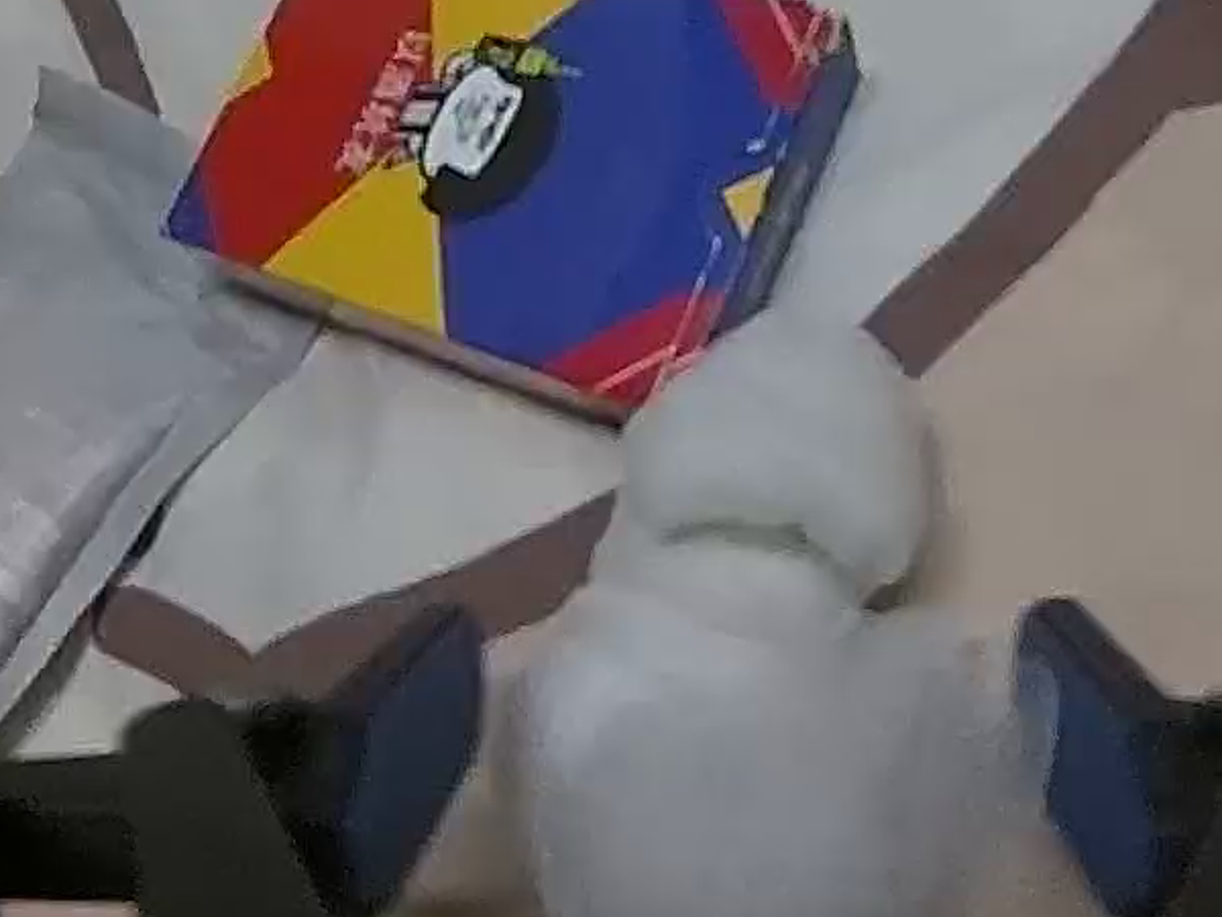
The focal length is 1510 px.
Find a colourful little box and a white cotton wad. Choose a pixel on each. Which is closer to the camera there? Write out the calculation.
Colourful little box: pixel (516, 162), depth ≈ 20.1 cm
White cotton wad: pixel (764, 769), depth ≈ 14.2 cm
Depths: 14.2 < 20.1
Closer: white cotton wad
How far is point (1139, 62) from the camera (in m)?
0.20
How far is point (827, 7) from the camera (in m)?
0.22
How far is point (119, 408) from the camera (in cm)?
21.4
